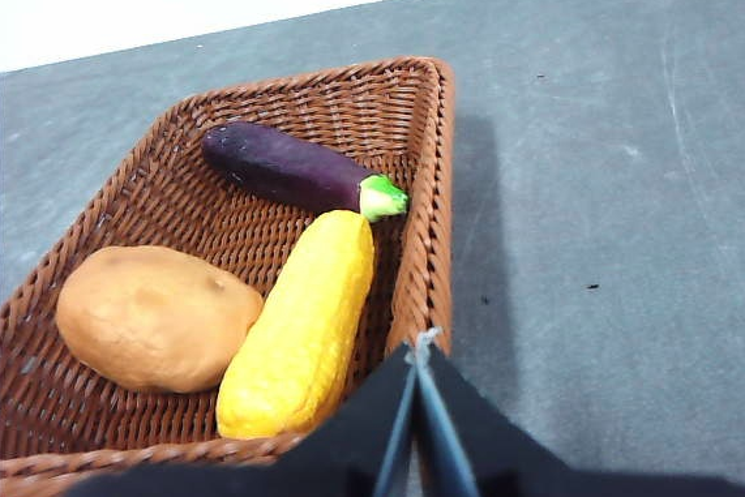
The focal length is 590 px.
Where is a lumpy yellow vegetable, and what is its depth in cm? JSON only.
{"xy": [299, 325], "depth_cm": 22.4}
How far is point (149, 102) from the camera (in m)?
0.59
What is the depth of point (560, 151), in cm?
37.8
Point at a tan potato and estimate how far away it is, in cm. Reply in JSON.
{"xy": [154, 317], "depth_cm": 22.8}
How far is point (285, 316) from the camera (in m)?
0.23
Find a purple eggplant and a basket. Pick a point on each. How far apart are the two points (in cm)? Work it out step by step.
Purple eggplant: pixel (291, 167), depth ≈ 33.7 cm
Basket: pixel (152, 192), depth ≈ 34.1 cm
Gap across the image ≈ 8.2 cm
Depth gap = 34.1 - 33.7 = 0.4 cm
Distance = √(gap across the image² + depth gap²) = √(8.2² + 0.4²) = 8.2 cm
